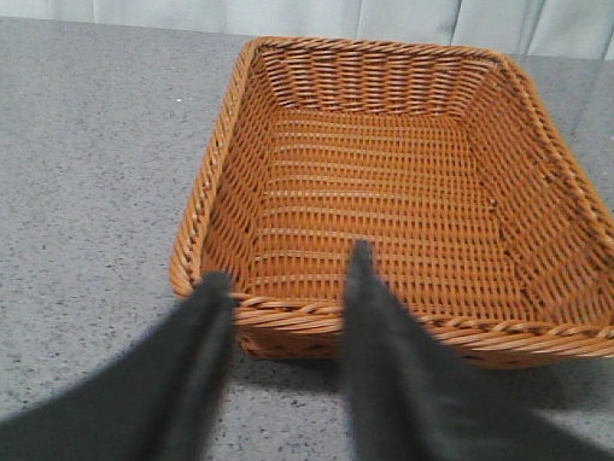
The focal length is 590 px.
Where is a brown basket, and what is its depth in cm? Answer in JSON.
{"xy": [419, 196], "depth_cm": 44.3}
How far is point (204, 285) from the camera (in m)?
0.106
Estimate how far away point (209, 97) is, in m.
0.579
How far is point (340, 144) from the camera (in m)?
0.498
